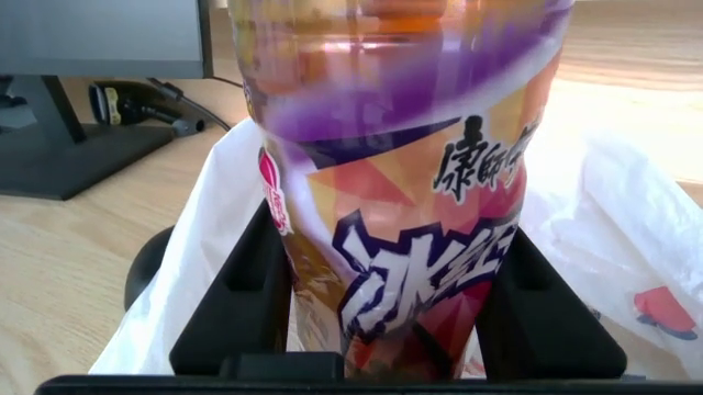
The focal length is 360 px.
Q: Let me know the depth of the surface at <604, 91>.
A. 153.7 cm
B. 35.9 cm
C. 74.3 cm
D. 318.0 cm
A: B
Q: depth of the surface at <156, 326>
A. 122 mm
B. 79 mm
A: A
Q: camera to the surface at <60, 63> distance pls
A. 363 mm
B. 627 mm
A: A
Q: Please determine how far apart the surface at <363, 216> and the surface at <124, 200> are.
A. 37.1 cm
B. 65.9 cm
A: A
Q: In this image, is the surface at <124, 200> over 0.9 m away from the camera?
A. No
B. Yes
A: A
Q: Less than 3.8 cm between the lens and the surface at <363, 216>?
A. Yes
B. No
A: B
